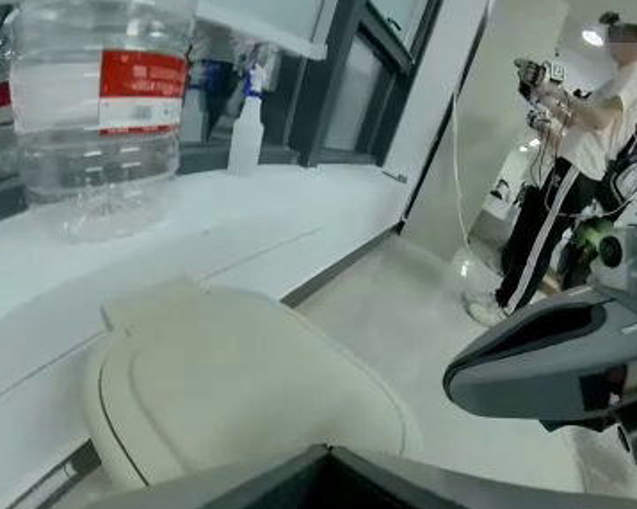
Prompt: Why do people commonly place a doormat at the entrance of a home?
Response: A doormat allows people to wipe dirt and moisture from their shoes before they enter.

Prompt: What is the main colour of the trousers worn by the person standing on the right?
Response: The trousers are black.

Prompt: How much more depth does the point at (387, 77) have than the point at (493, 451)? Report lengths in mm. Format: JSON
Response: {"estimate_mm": 980}

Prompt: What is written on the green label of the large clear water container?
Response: The label is red and white, not green.

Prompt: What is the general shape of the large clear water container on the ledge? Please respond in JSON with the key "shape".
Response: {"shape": "cylindrical"}

